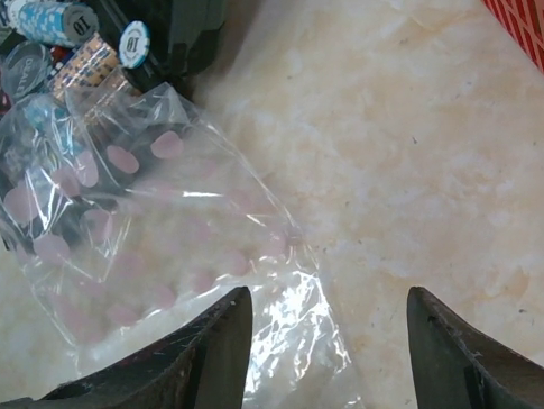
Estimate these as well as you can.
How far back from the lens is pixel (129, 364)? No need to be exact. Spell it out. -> Eighty-nine millimetres.
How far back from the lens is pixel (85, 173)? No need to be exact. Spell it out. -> Four hundred forty-eight millimetres.
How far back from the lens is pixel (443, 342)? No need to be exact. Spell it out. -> Ninety-five millimetres.
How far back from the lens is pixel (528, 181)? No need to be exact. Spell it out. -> Three hundred two millimetres.
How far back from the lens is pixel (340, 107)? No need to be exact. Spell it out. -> Three hundred ninety-two millimetres.
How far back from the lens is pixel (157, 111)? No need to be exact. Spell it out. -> Four hundred twenty-six millimetres.
